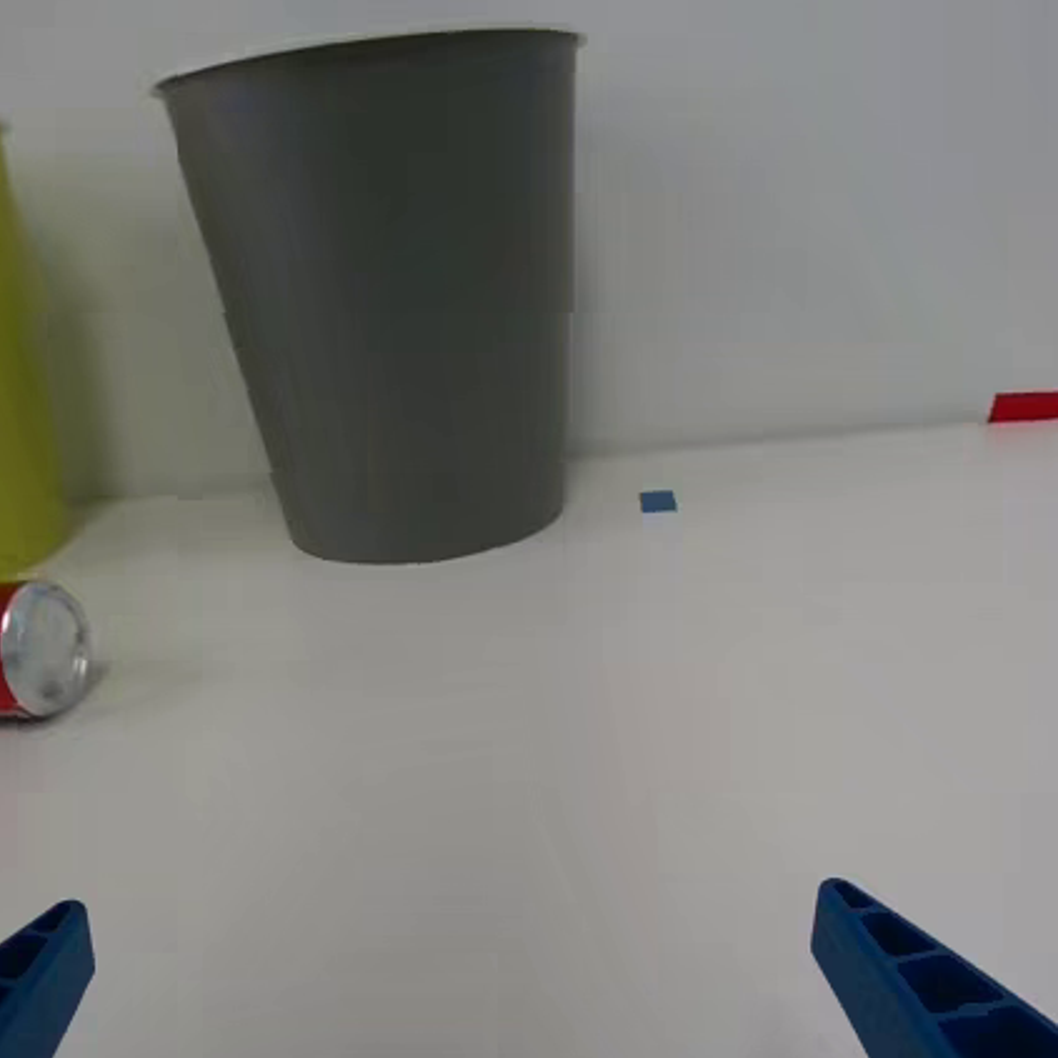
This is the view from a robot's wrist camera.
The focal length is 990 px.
| object width the gray bin near (393, 273) | 168 millimetres |
